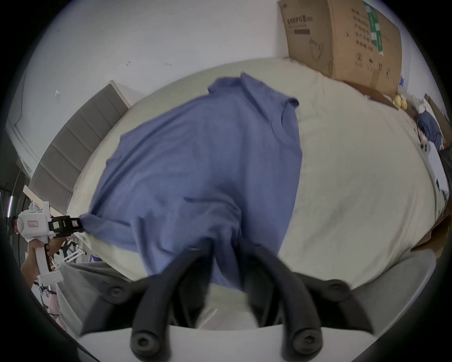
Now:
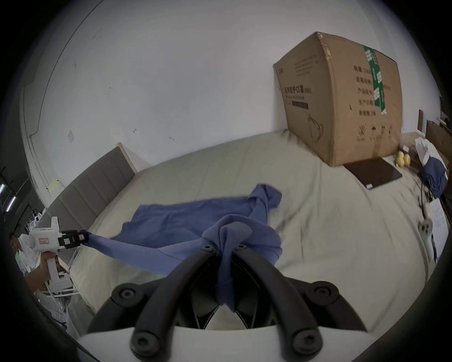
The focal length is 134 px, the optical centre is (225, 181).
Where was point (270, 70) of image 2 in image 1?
[274, 5]
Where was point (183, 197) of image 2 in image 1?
[186, 96]
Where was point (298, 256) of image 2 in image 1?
[313, 113]
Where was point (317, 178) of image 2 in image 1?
[319, 80]
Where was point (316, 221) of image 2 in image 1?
[323, 98]
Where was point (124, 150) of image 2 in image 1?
[116, 87]
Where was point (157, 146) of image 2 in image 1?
[152, 74]
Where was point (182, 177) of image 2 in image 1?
[182, 87]
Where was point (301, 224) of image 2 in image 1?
[309, 97]
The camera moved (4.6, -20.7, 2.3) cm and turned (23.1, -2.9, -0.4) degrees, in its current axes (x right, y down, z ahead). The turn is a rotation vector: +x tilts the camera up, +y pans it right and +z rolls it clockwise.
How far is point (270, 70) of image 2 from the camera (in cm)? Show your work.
Match in image 1: (274, 5)
Lens distortion: too large to triangulate
Depth by eye ≈ 68.0 cm
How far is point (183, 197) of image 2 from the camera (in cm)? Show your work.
Match in image 1: (186, 96)
Lens distortion: too large to triangulate
Depth by eye ≈ 54.7 cm
